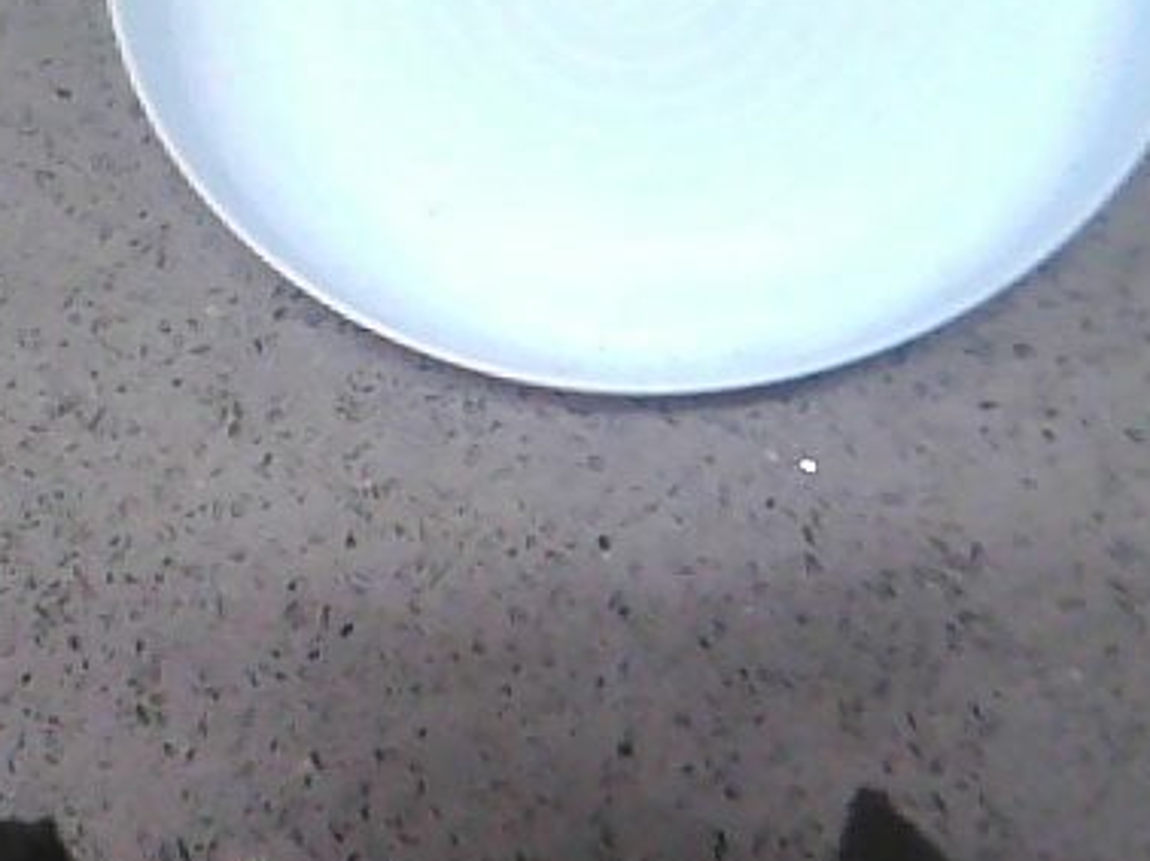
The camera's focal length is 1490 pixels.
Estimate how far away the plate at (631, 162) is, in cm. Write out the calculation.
Physical span ≈ 15.2 cm
Opposite edges: (177, 162), (1136, 162)
Span in the image = 1136 - 177 = 959 px
Depth = focal length × physical span / span in the image = 1490 × 15.2 / 959 = 23.6 cm
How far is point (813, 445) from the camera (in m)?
0.243
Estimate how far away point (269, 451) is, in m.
0.250
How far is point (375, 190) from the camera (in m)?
0.261
